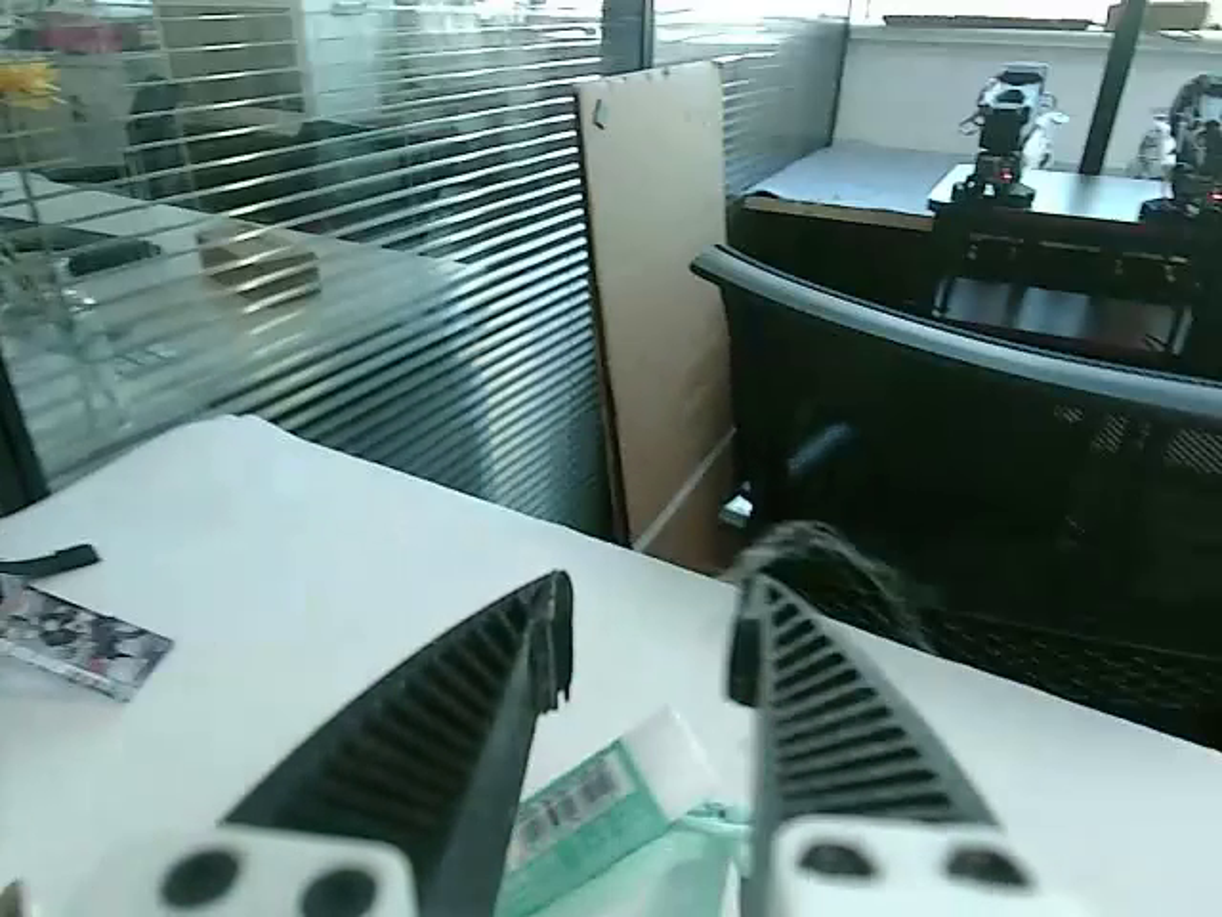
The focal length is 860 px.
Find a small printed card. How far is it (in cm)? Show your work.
Location: (75, 640)
Edges: (57, 676), (85, 610)
Size in pixels = √((85 - 57)² + (676 - 610)²) = 72 px
Physical size ≈ 4.2 cm
Depth = focal length × physical size / size in pixels = 860 × 4.2 / 72 = 50.2 cm
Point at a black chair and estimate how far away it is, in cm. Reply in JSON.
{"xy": [995, 476], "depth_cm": 53.0}
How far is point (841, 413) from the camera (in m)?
0.559
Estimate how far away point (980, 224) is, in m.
0.982
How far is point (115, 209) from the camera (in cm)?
65.4
